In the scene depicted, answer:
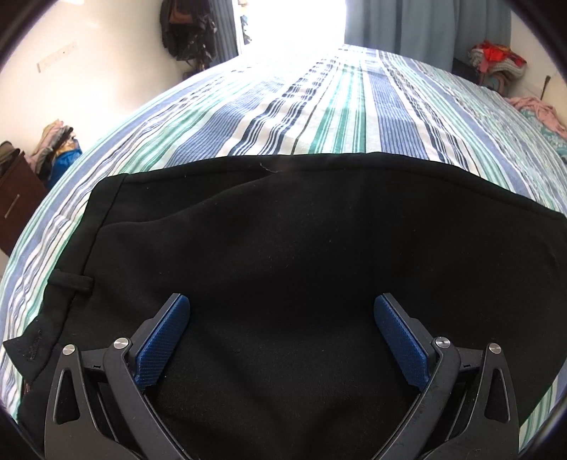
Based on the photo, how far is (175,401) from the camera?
2.76 inches

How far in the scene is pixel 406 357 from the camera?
67mm

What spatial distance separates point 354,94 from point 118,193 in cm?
33.8

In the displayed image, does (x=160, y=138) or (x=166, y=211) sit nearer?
(x=166, y=211)

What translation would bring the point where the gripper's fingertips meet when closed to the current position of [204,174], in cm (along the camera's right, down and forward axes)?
(-5.7, -7.9, 2.1)

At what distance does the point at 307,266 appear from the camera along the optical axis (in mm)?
104

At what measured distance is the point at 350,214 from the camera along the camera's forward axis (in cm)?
11.8

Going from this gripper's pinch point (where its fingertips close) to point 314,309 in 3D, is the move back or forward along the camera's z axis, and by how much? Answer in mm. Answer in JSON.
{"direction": "back", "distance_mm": 32}

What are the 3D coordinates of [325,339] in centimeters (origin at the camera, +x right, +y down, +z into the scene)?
(2.0, 4.9, 9.1)

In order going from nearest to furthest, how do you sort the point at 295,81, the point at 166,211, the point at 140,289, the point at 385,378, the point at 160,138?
1. the point at 385,378
2. the point at 140,289
3. the point at 166,211
4. the point at 160,138
5. the point at 295,81

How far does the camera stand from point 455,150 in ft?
0.603

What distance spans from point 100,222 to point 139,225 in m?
0.049

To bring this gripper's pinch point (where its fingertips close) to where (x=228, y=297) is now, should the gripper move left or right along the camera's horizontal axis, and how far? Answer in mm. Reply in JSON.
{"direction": "left", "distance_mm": 26}

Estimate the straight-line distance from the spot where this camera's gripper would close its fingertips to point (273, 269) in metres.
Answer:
0.032

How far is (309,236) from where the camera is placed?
0.363ft

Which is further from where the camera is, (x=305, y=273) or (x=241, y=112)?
(x=241, y=112)

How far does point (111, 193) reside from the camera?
14.8 cm

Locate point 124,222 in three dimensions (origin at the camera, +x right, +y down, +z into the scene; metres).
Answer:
(-0.115, -0.009, 0.131)

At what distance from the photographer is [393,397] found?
0.224 feet

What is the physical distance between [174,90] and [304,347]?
1.805ft

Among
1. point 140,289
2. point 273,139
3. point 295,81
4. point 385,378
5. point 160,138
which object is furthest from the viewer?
point 295,81

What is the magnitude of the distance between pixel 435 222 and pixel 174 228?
0.158 m

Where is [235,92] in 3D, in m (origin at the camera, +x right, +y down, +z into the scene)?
(-0.075, -0.232, 0.299)

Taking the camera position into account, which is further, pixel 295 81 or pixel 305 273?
pixel 295 81

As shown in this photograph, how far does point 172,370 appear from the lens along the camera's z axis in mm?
80

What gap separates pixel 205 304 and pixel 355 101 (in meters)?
0.307

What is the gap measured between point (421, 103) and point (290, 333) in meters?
0.415
